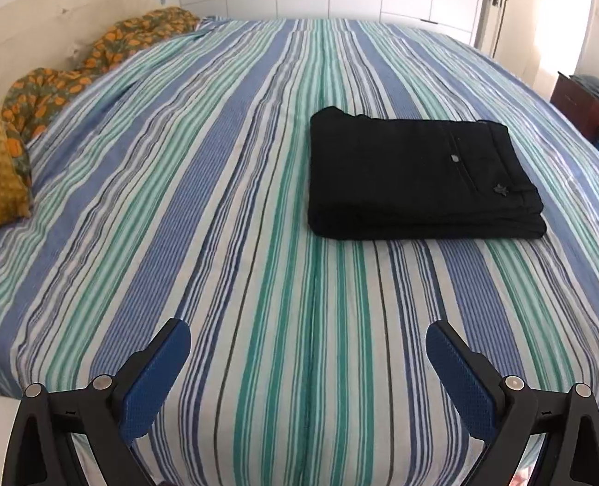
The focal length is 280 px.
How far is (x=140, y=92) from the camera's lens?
535 millimetres

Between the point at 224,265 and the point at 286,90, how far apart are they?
410mm

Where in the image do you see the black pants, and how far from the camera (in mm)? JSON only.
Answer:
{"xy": [421, 175], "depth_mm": 299}

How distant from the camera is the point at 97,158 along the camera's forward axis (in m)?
0.397

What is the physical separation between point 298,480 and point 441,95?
693mm

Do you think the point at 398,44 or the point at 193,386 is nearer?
the point at 193,386

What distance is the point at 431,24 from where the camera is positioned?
1.545 meters

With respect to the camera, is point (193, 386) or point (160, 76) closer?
point (193, 386)

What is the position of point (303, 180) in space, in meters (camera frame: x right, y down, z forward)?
(0.005, -0.077, 0.342)

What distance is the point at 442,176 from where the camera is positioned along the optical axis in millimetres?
294

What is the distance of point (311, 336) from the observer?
0.699ft

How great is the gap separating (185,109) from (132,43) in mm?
594

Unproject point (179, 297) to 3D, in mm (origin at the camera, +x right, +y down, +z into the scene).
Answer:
(-107, 49, 236)

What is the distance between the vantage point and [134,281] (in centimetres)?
24.8

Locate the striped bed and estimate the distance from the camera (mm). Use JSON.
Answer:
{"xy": [217, 221], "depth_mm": 297}

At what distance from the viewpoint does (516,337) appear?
7.64 inches

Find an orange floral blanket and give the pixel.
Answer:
(56, 87)

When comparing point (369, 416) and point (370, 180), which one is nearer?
point (369, 416)

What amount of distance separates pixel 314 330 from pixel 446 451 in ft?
0.467

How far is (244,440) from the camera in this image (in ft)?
0.511
